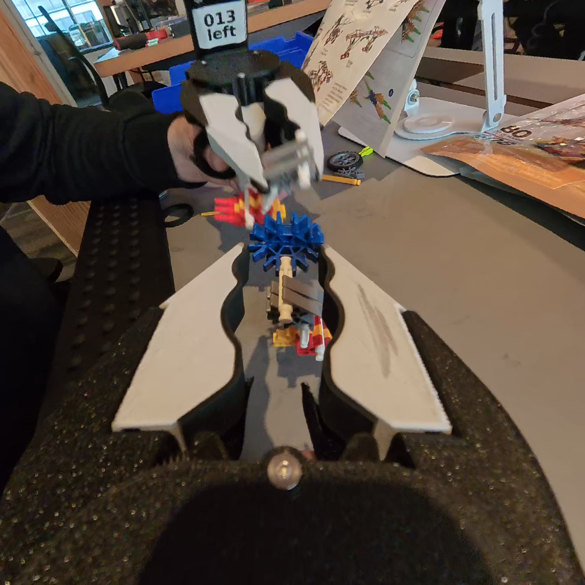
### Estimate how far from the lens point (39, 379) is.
0.235 m.

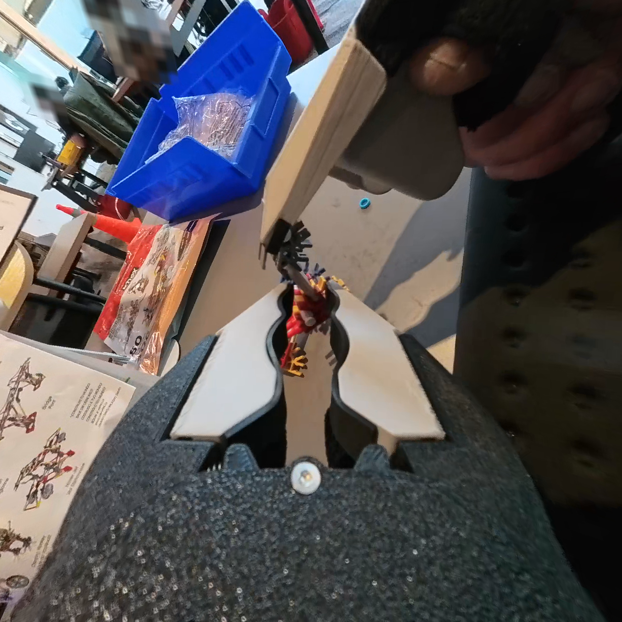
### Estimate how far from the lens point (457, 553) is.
0.042 m.

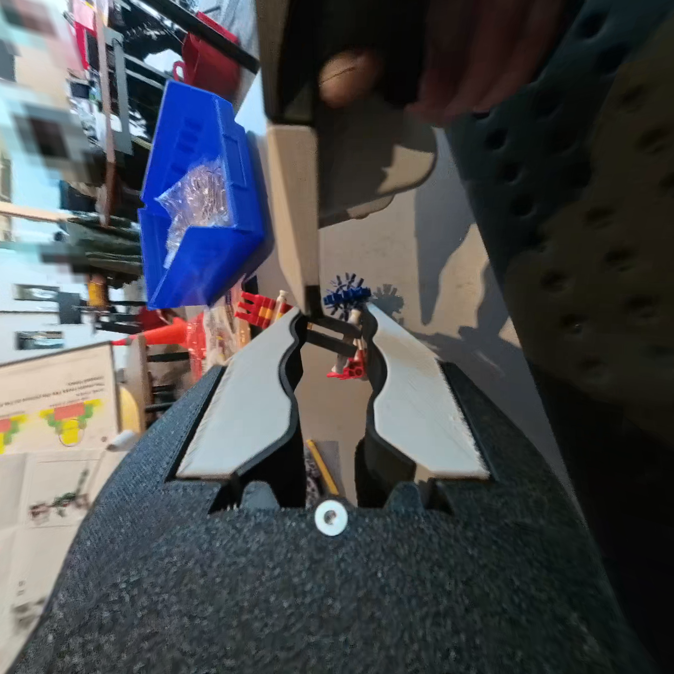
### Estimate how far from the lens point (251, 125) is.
0.417 m.

